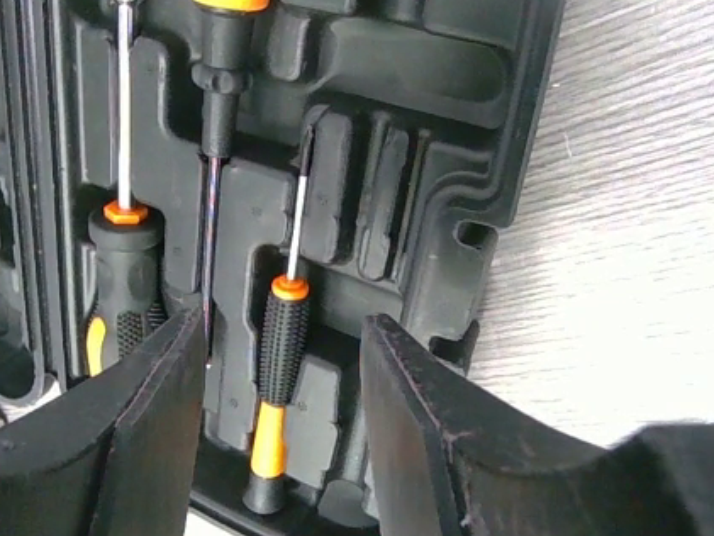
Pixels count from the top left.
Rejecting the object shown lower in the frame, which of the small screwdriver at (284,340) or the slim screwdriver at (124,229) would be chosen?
The slim screwdriver.
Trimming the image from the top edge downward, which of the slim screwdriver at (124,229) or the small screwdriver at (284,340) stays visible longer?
The small screwdriver.
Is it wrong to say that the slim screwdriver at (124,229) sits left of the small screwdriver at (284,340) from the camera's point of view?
No.
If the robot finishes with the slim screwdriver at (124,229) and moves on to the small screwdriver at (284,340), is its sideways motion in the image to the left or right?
Right.
